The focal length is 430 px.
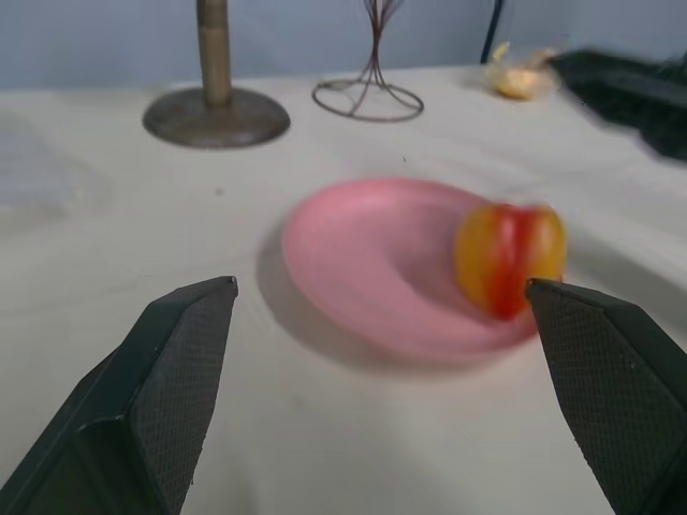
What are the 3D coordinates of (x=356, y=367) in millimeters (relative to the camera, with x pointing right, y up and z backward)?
(7, -61, -238)

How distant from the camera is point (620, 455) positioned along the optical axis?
0.070 metres

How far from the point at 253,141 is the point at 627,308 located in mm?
424

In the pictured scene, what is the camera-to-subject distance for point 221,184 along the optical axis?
383 mm

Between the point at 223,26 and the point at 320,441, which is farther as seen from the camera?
the point at 223,26

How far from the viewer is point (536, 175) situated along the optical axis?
0.457m

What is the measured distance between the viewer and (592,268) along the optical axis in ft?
1.083

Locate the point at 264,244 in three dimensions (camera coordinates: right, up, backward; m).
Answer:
(-0.059, 0.011, -0.319)

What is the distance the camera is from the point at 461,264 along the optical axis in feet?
0.904

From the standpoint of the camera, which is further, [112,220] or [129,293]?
[112,220]

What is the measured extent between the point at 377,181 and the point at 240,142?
6.59 inches

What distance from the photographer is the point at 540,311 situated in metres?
0.097

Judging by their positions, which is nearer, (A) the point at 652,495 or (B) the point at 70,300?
(A) the point at 652,495

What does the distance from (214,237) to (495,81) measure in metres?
0.551

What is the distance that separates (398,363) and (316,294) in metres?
0.065

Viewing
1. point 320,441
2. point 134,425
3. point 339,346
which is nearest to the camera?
point 134,425

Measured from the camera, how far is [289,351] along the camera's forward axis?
9.57 inches

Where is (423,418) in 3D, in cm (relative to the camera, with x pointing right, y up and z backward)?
(4.0, -8.2, -21.6)

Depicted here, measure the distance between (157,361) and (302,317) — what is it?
20.2cm

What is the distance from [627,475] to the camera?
6.8 cm

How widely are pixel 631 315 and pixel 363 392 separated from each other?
17.0cm

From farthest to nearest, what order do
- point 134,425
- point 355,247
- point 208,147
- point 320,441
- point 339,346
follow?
point 208,147
point 355,247
point 339,346
point 320,441
point 134,425

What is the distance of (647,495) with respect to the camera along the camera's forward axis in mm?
63
